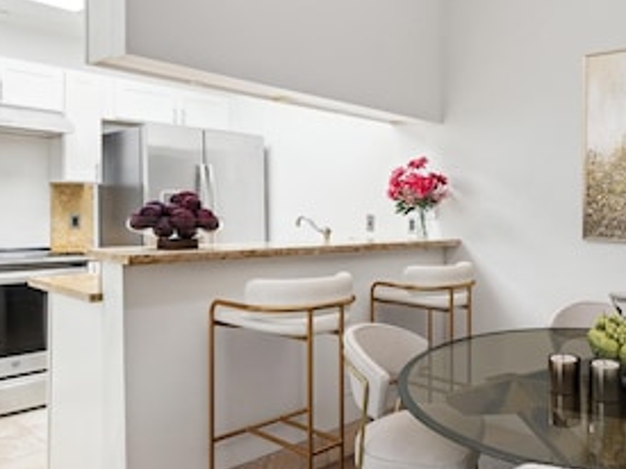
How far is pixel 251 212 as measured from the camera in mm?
5151

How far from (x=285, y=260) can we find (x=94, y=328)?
2.83 ft

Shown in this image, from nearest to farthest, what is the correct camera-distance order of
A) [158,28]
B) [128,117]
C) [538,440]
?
[538,440], [158,28], [128,117]

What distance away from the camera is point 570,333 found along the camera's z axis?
7.87 ft

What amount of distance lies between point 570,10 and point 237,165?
9.67ft

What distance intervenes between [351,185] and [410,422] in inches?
102

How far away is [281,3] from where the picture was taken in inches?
118

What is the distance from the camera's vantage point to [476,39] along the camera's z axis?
362 centimetres

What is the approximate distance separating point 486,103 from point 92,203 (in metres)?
3.37

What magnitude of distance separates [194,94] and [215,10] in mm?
2727

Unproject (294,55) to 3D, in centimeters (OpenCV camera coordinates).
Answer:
(-6, -92, 308)

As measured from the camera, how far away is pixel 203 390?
8.85ft

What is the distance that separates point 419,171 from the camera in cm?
360

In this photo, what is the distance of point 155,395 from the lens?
256cm

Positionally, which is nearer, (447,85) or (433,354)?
(433,354)

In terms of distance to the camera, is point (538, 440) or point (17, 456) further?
point (17, 456)

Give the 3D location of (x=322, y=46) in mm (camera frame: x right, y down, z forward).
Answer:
(84, -1017, 3198)

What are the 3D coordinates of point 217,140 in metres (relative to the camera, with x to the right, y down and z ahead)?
(-0.71, -0.78, 5.01)

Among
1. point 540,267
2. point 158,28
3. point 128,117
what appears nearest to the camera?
point 158,28

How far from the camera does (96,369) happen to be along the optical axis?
8.66 feet

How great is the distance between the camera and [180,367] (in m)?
2.63

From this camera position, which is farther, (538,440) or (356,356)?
(356,356)

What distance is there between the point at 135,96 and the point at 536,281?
3.56 m
